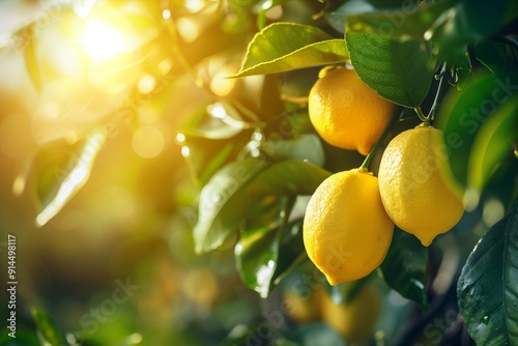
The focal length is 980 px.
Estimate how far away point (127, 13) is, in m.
1.019
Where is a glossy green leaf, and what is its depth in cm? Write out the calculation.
Position in the image: (290, 49)
Endpoints: (246, 56), (344, 44)
Apparent size = √((344 − 246)² + (56 − 44)²) = 99 px
Physical size ≈ 7.2 cm
Depth = focal length × physical size / apparent size = 980 × 7.2 / 99 = 71.3 cm
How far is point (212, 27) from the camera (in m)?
1.032
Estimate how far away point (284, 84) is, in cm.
88.8
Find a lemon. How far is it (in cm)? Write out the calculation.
Position in the image: (419, 184)
Endpoints: (407, 130), (429, 244)
Apparent size = √((429 − 407)² + (244 − 130)²) = 116 px
Physical size ≈ 7.8 cm
Depth = focal length × physical size / apparent size = 980 × 7.8 / 116 = 65.9 cm
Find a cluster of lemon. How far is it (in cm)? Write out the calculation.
Position in the image: (366, 195)
Endpoints: (353, 70), (378, 265)
Apparent size = √((378 − 353)² + (265 − 70)²) = 197 px
Physical size ≈ 13.6 cm
Depth = focal length × physical size / apparent size = 980 × 13.6 / 197 = 67.7 cm
